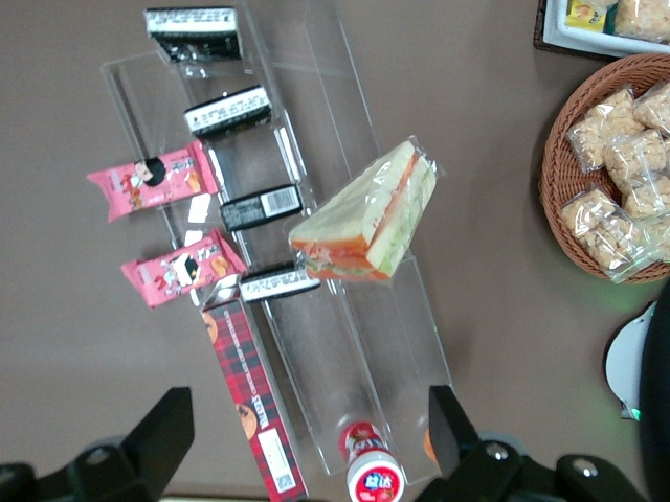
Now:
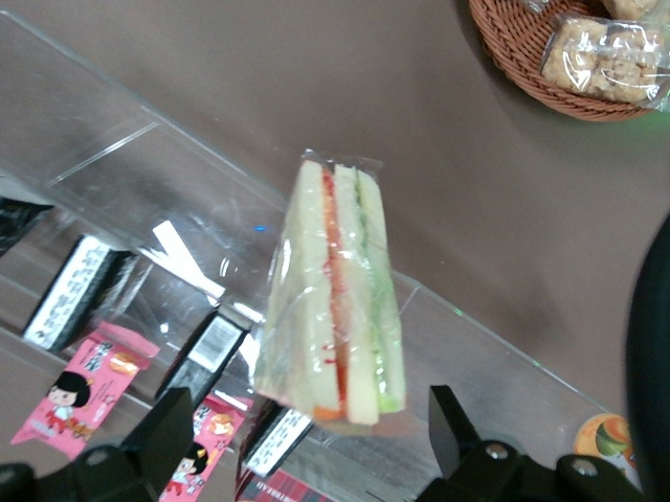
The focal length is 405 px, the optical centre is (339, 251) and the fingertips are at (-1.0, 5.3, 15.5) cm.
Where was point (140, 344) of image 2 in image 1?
[209, 177]
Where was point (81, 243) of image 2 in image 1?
[255, 89]
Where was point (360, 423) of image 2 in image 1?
[370, 262]
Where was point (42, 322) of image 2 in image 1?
[200, 114]
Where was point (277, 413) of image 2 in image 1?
[280, 270]
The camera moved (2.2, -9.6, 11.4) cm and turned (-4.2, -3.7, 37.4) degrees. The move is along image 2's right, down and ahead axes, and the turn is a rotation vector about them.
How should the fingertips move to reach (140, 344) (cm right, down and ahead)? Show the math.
In image 1: (209, 177)
Lens distortion: small
Corrected for the turn = (209, 177) rotated by (4.2, 3.7, -37.4) degrees = (208, 235)
Disparity in y = 235 - 344 = -109 px
Pixels from centre = 235 - 251 = -16 px
Depth = (focal length * move down - pixels from centre * move ahead) / disparity = (405 * (-9.6) - (-16) * 11.4) / (-109) = (-3888 - (-182.4)) / (-109) = -3705.6 / (-109) = 34.0 cm
Right of the camera: about -16.9 cm
Down from the camera: about 7.9 cm
From the fingertips = (right, down, depth) - fingertips = (-16.9, 7.9, 34.0) - (-1.0, 5.3, 15.5) = (-15.9, 2.6, 18.5) cm
Between the fingers? no
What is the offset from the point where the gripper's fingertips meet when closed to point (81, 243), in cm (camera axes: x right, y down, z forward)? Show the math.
In image 1: (255, 89)
Lens distortion: small
Corrected for the turn = (255, 89) rotated by (4.2, 3.7, -37.4) degrees = (188, 137)
Disparity in x = 188 - 81 = 107 px
Pixels from centre = 188 - 339 = -151 px
Depth = (focal length * move right - pixels from centre * move ahead) / disparity = (405 * 2.2 - (-151) * 11.4) / 107 = (891 - (-1721.4)) / 107 = 2612.4 / 107 = 24.4 cm
Right of the camera: about -15.8 cm
Down from the camera: about -0.5 cm
From the fingertips = (right, down, depth) - fingertips = (-15.8, -0.5, 24.4) - (-1.0, 5.3, 15.5) = (-14.8, -5.8, 8.9) cm
Between the fingers? no
